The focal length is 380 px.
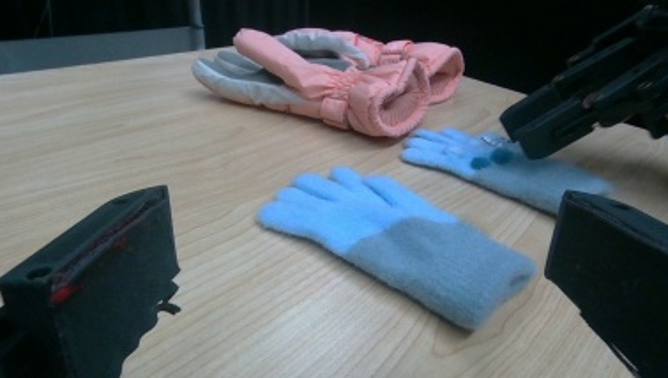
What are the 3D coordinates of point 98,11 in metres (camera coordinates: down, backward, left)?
(-0.667, -1.410, 0.886)

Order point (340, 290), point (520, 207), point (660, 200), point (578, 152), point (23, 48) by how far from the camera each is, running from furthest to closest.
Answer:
point (23, 48)
point (578, 152)
point (660, 200)
point (520, 207)
point (340, 290)

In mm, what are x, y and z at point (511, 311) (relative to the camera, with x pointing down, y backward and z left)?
(55, -171, -79)

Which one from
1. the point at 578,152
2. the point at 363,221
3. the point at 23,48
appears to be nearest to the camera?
the point at 363,221

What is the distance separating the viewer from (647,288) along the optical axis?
2.60 inches

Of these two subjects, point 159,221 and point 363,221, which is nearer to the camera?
point 159,221

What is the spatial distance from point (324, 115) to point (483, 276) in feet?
0.62

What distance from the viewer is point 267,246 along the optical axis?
195 millimetres

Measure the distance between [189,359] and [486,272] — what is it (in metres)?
0.12

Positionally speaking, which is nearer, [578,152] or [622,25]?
[622,25]

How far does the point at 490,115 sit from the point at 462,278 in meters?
0.27

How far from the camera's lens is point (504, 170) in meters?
0.26

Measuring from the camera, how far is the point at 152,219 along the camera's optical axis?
0.08 m

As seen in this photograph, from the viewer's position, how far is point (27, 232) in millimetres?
189

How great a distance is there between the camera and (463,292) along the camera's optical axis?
0.516ft

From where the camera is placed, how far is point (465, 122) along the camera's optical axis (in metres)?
0.36

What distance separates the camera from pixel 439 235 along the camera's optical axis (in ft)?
0.62

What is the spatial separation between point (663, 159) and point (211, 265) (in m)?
0.37

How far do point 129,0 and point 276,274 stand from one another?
1646 millimetres

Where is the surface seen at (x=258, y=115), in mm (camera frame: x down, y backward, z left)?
(-64, -336, 66)

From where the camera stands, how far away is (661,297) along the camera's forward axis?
64mm

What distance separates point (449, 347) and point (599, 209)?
9.7cm

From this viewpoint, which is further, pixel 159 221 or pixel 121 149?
pixel 121 149
